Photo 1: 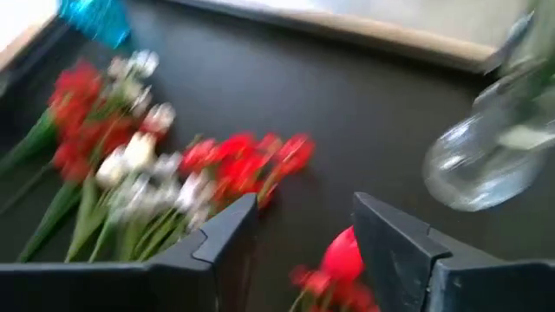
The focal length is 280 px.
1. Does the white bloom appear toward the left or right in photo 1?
left
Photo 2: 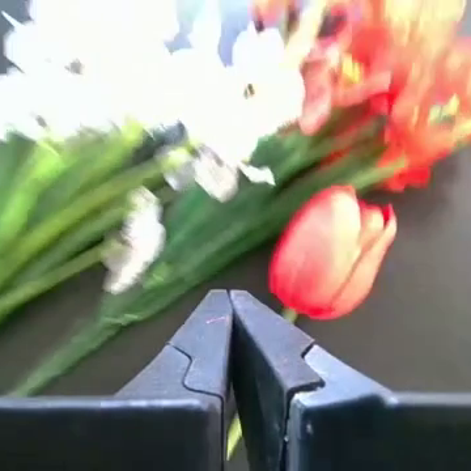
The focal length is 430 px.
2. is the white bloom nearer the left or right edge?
left
